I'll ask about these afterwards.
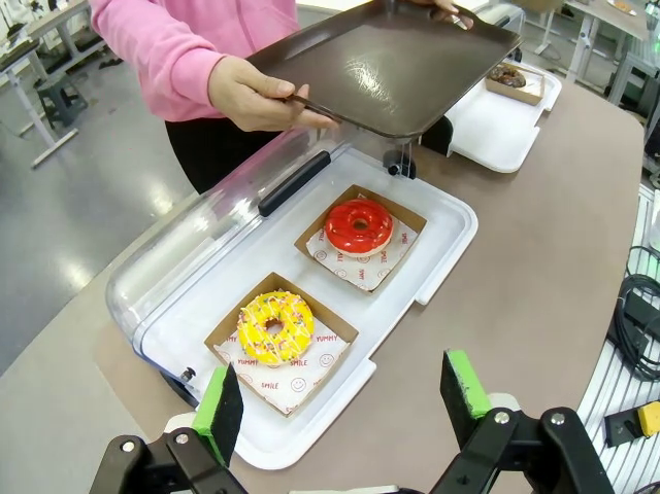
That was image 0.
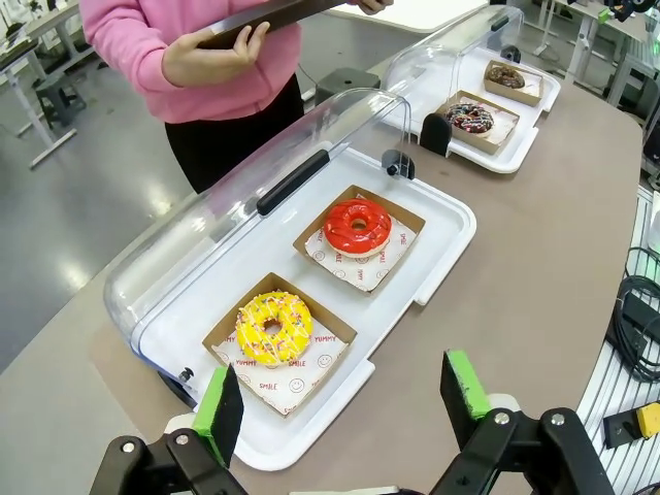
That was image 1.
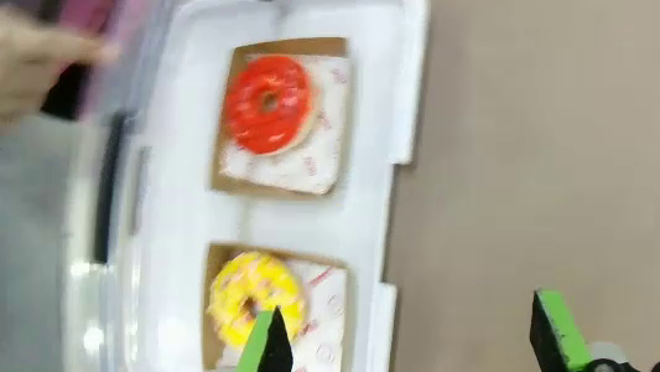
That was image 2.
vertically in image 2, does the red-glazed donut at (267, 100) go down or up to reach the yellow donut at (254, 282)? Down
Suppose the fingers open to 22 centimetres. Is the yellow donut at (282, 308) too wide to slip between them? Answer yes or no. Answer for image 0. No
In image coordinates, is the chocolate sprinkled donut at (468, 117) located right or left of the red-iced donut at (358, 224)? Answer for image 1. Right
